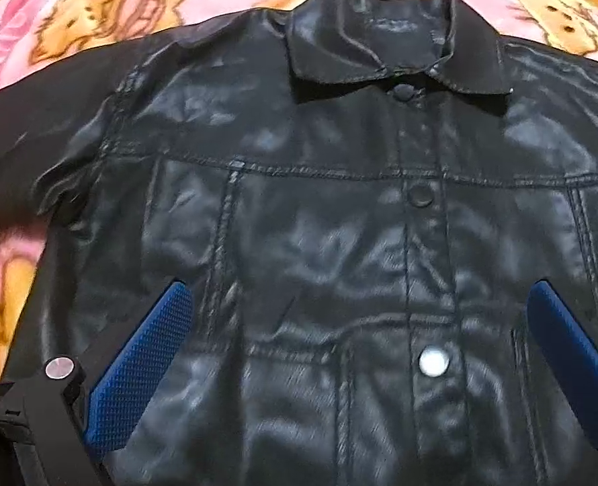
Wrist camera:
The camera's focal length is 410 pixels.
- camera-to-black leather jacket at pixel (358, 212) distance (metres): 0.253
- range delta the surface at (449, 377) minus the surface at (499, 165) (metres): -0.071
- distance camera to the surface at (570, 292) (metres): 0.221
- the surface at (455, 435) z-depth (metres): 0.183
